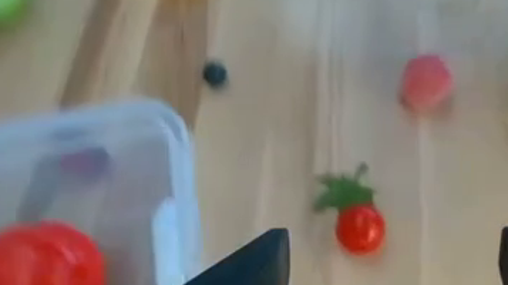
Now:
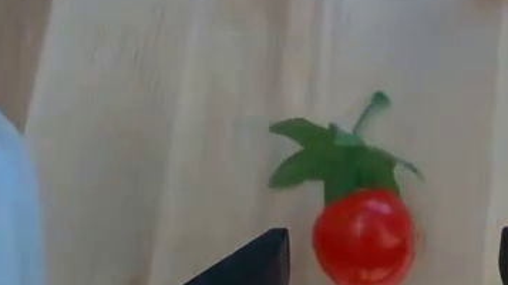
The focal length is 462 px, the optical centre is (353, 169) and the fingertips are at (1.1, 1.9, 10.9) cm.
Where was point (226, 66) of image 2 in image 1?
[285, 159]
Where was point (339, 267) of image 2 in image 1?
[349, 242]
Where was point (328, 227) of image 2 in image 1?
[343, 223]
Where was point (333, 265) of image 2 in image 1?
[346, 242]
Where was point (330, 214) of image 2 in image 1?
[344, 217]
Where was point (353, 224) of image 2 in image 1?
[356, 218]
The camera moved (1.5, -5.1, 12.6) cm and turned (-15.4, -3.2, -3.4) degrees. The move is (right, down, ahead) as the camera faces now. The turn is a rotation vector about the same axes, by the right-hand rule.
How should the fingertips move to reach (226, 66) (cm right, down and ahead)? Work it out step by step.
In image 1: (285, 159)
Lens distortion: small
Corrected for the turn = (285, 159) rotated by (15.4, 3.2, 3.4) degrees = (313, 28)
Parallax in x = 313 - 226 = 87 px
Pixels from centre = 313 - 353 = -40 px
Depth = (focal length × move right - pixels from centre × move ahead) / parallax = (462 × 1.5 - (-40) × 12.6) / 87 = (693 - (-504)) / 87 = 1197 / 87 = 13.8 cm
Right of the camera = (x - centre x) × depth / focal length = (226 - 353) × 13.8 / 462 = -3.8 cm
Down from the camera = (y - centre y) × depth / focal length = (66 - 169) × 13.8 / 462 = -3.1 cm
Offset = (right, down, depth) - fingertips = (-3.8, -3.1, 13.8) - (1.1, 1.9, 10.9) = (-4.9, -5.0, 2.9) cm
Between the fingers? no
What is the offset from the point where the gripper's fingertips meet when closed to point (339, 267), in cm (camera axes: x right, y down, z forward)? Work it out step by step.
In image 1: (349, 242)
Lens distortion: small
Corrected for the turn = (349, 242) rotated by (15.4, 3.2, 3.4) degrees = (374, 117)
Parallax in y = 117 - 267 = -150 px
Pixels from centre = 117 - 169 = -52 px
Depth = (focal length × move down - pixels from centre × move ahead) / parallax = (462 × (-5.1) - (-52) × 12.6) / (-150) = (-2356.2 - (-655.2)) / (-150) = -1701 / (-150) = 11.3 cm
Right of the camera = (x - centre x) × depth / focal length = (339 - 353) × 11.3 / 462 = -0.3 cm
Down from the camera = (y - centre y) × depth / focal length = (267 - 169) × 11.3 / 462 = 2.4 cm
Offset = (right, down, depth) - fingertips = (-0.3, 2.4, 11.3) - (1.1, 1.9, 10.9) = (-1.4, 0.5, 0.4) cm
Between the fingers? yes
